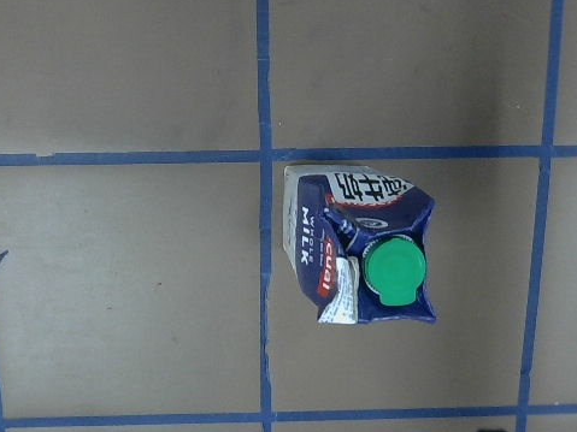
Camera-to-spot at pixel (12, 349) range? 47.9 cm.
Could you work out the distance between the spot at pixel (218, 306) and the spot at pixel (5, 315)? 18.6 cm.
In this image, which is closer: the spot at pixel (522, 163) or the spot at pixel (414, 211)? The spot at pixel (414, 211).
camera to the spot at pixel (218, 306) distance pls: 48.7 cm.
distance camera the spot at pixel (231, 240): 47.8 cm.
